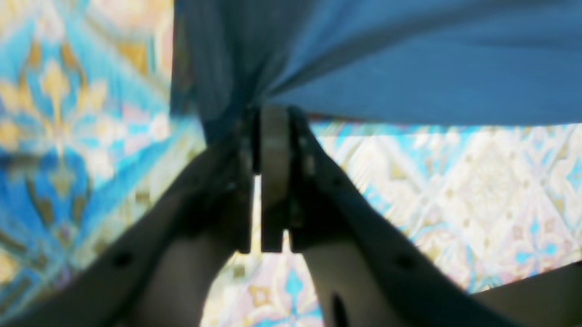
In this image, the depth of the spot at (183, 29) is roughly 7.0 in.
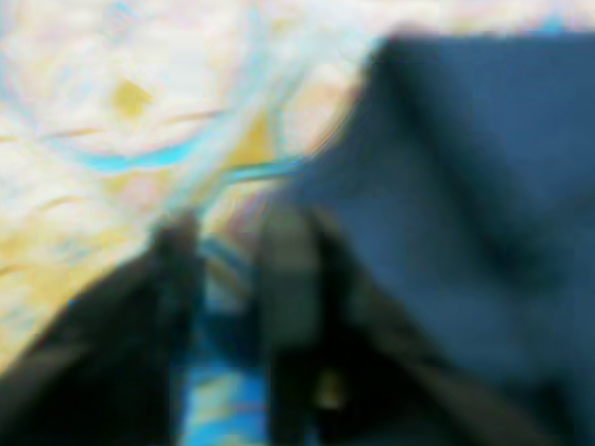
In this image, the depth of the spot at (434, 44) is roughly 6.5 in.
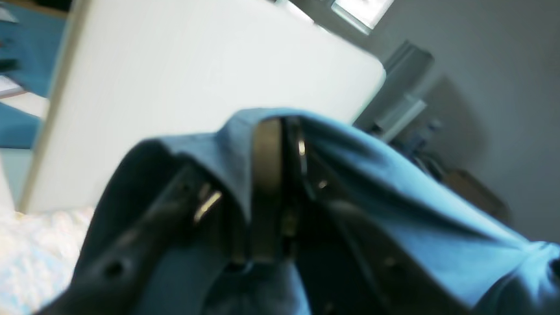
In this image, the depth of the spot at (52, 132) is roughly 19.0 in.
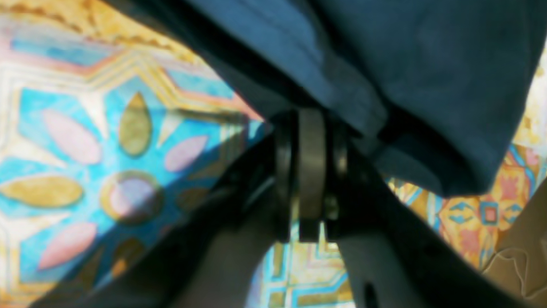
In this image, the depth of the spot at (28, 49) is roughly 3.8 in.
